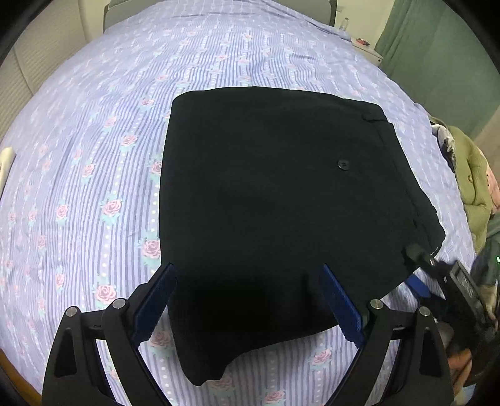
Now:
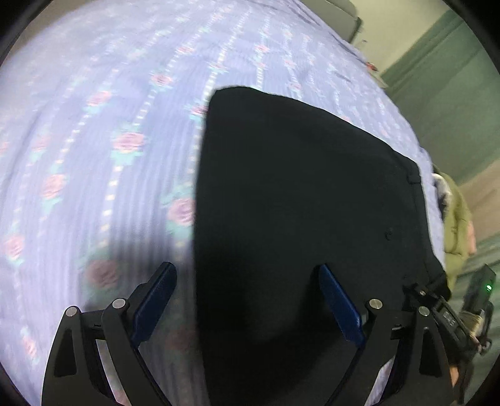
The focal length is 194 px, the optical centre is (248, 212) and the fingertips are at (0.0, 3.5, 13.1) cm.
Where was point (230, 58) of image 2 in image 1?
[193, 74]
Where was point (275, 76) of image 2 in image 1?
[227, 75]
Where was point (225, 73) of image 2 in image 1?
[187, 86]
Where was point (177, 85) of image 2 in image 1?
[156, 104]
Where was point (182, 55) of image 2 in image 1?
[158, 82]
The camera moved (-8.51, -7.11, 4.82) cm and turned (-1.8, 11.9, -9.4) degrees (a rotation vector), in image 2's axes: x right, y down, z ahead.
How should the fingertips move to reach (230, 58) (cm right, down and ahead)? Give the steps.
Same point in image 1: (193, 74)
Lens distortion: too large to triangulate
Estimated depth ≈ 19.0 cm
Right of the camera ≈ -2.2 cm
Down from the camera ≈ -19.9 cm
From the fingertips = (right, down, depth) - fingertips = (-2.2, -19.9, 19.0) - (0.0, 3.5, 13.1) = (-2.2, -23.4, 5.9) cm
Between the fingers? no
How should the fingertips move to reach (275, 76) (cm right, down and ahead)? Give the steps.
Same point in image 1: (227, 75)
Lens distortion: too large to triangulate
Estimated depth ≈ 20.8 cm
Right of the camera ≈ 3.6 cm
Down from the camera ≈ -18.2 cm
From the fingertips = (right, down, depth) - fingertips = (3.6, -18.2, 20.8) - (0.0, 3.5, 13.1) = (3.6, -21.7, 7.7) cm
Between the fingers? no
